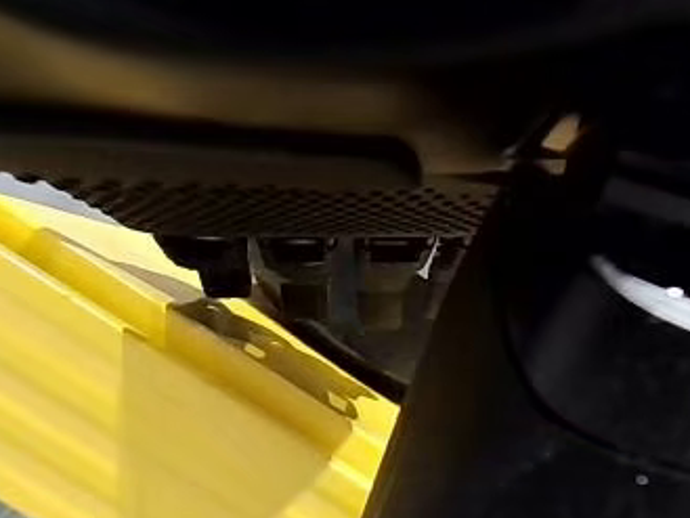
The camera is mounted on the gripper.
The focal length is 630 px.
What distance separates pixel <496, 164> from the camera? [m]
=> 0.066 m.
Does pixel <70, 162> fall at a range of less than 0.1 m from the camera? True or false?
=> True.
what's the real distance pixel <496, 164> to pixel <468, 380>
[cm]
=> 2.2 cm.
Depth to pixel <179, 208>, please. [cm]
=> 7.8 cm.
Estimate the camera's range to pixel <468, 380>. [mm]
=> 66 mm.
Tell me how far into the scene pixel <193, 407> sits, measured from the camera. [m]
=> 0.137 m.
